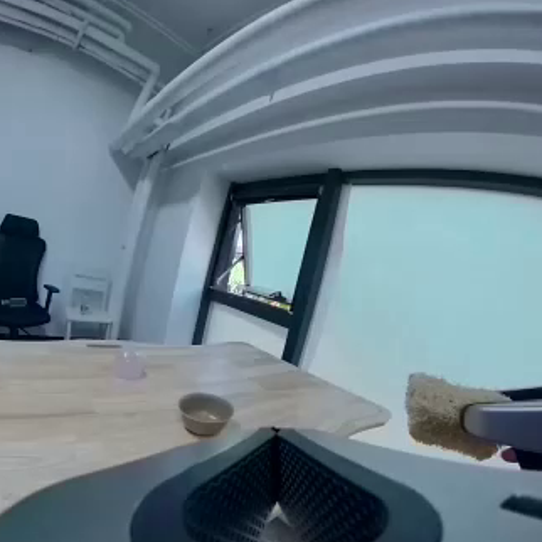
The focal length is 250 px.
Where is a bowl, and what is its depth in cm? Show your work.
Position in the image: (207, 413)
Edges: (180, 414), (233, 414)
Apparent size = 233 − 180 = 53 px
True size ≈ 11.4 cm
Depth = focal length × true size ÷ apparent size = 250 × 11.4 ÷ 53 = 53.8 cm
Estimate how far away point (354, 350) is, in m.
1.275
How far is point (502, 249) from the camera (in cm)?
86.9
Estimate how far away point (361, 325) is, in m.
1.267
